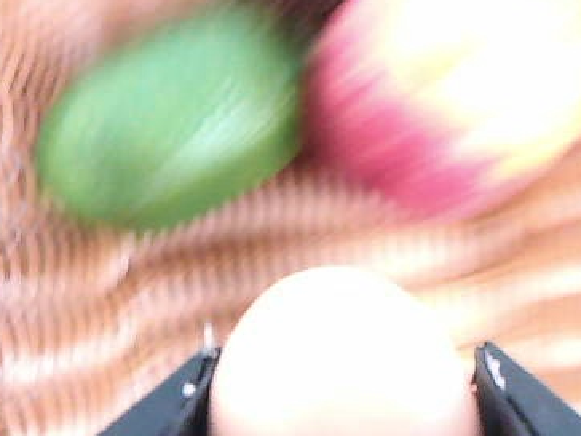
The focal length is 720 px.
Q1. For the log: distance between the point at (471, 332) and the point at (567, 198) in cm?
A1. 6.2

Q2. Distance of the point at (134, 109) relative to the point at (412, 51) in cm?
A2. 7.7

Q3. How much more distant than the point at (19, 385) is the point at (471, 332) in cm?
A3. 3.4

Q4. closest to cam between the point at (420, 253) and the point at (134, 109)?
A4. point at (134, 109)

